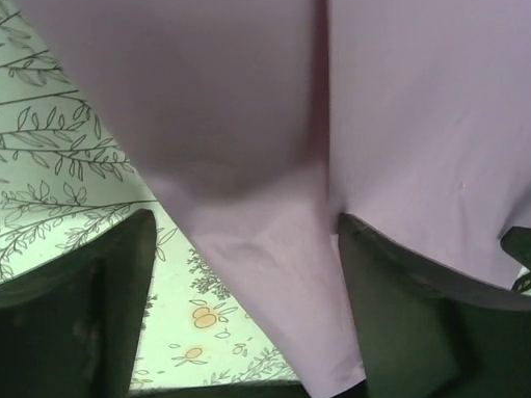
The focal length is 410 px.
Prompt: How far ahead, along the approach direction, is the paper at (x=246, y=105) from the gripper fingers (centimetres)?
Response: 2.1

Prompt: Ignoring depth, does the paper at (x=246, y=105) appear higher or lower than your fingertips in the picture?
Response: Higher

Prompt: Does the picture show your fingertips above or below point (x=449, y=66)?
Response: Below

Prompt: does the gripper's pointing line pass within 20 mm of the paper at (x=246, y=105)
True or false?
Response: False

